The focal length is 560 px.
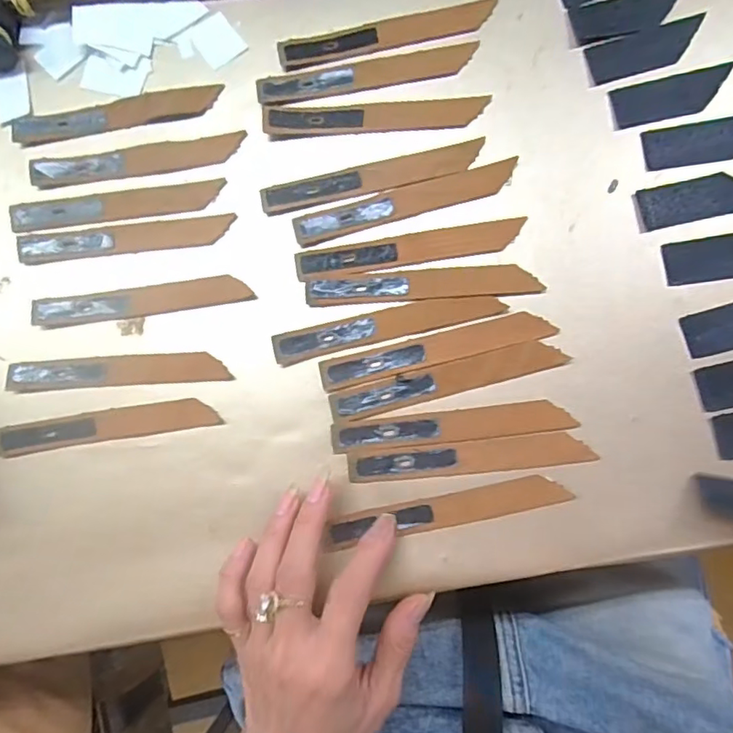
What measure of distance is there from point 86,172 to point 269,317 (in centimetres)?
13.8

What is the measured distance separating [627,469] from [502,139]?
0.189 metres

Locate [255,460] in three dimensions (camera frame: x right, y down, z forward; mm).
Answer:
(-61, 51, 306)

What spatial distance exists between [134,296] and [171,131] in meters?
0.098

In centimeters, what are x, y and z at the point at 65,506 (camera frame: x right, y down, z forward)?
(-16.6, 7.7, 30.8)

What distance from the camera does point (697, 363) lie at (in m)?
0.289

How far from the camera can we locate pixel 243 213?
0.317 m

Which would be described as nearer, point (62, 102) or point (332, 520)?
point (332, 520)

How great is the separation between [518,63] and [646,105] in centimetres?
7.3

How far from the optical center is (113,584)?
0.997ft

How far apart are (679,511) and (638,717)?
165 millimetres

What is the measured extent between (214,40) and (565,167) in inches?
8.47

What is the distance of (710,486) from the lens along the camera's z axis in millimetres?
281

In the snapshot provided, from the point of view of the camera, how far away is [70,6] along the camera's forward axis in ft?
1.072

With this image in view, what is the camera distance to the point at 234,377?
0.309m

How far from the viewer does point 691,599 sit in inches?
14.82

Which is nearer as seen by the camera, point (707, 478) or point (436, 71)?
point (707, 478)

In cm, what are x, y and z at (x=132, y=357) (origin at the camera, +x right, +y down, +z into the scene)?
(-13.1, -0.5, 31.3)

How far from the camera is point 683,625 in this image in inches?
14.49

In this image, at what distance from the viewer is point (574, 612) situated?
1.267ft
